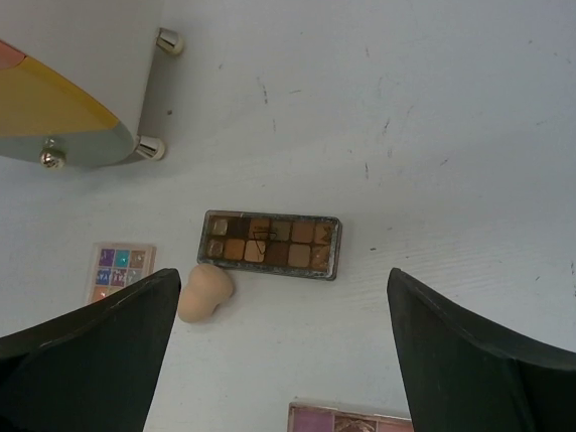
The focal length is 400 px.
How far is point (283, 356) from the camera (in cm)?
32.7
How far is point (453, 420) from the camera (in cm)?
8.8
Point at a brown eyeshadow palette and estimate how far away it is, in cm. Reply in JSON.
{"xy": [284, 245], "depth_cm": 34.1}
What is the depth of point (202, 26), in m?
0.435
